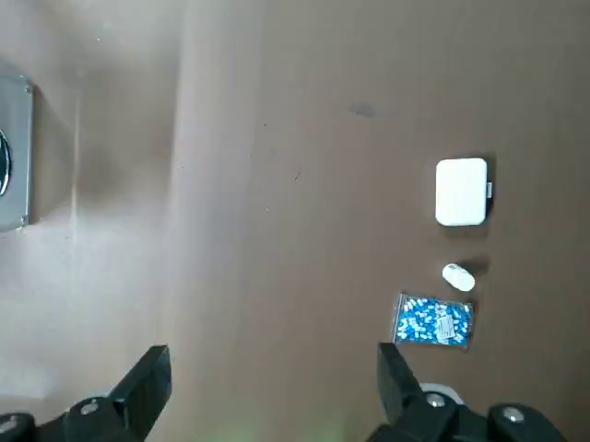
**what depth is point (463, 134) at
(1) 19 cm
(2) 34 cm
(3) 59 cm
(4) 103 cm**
(3) 59 cm

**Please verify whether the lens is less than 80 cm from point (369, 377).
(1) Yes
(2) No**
(1) Yes

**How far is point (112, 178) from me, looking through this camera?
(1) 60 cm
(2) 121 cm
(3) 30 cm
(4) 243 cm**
(1) 60 cm

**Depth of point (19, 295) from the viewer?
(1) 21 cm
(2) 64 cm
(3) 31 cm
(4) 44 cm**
(2) 64 cm

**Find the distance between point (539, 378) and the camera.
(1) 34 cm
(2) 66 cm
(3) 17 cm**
(2) 66 cm

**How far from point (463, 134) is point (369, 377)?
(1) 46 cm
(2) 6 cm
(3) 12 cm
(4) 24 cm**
(1) 46 cm

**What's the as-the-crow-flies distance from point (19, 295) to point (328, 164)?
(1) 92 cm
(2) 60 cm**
(2) 60 cm

